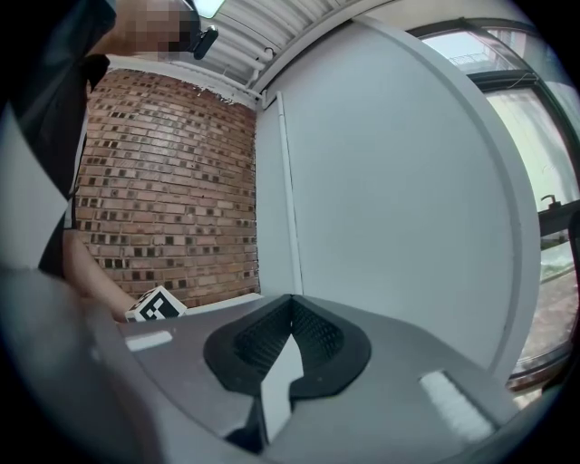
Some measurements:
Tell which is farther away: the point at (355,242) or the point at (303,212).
The point at (303,212)

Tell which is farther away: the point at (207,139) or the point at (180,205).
The point at (207,139)

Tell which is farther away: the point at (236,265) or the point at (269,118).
The point at (269,118)

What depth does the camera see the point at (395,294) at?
375 mm

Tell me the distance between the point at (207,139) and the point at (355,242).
1160 mm

